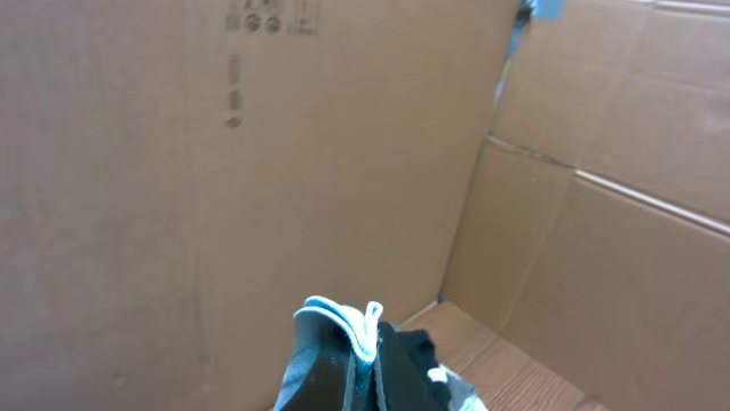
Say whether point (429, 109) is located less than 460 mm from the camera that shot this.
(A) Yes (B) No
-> (B) No
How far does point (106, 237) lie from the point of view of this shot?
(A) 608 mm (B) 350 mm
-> (B) 350 mm
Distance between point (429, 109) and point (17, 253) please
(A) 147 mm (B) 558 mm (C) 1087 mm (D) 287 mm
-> (B) 558 mm
